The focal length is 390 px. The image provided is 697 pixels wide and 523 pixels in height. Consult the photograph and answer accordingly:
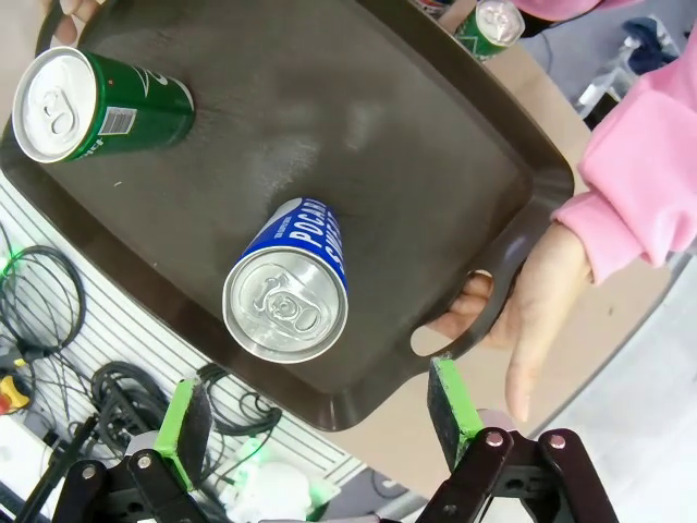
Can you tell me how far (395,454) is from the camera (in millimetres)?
597

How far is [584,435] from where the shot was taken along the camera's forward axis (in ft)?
4.86

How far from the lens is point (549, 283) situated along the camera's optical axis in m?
0.23

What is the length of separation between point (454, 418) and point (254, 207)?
24.0 cm

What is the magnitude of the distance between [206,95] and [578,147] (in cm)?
47.1

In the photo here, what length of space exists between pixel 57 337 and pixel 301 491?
0.61 metres

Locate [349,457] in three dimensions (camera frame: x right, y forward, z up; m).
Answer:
(0.000, 0.783, -0.399)

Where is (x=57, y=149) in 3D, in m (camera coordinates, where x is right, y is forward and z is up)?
(-0.126, 0.132, 0.052)

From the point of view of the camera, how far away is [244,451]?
74.6 centimetres

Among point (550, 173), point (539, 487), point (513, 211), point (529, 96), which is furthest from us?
point (529, 96)

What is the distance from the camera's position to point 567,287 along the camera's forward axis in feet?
0.74

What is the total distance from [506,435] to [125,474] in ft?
0.34

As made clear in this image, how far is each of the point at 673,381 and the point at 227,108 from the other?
188.1cm

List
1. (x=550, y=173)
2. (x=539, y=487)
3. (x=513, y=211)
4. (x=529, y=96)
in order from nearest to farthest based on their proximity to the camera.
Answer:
(x=539, y=487) < (x=550, y=173) < (x=513, y=211) < (x=529, y=96)

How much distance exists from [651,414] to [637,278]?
1.24 metres

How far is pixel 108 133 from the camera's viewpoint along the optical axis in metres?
0.15

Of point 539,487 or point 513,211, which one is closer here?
point 539,487

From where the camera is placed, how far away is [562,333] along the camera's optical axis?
21.54 inches

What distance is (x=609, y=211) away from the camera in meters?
0.22

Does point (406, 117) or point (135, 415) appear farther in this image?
point (135, 415)

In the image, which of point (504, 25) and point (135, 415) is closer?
point (504, 25)

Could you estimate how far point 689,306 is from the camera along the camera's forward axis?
1388 mm

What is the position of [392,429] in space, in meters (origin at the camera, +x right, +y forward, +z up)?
(0.068, 0.581, -0.248)
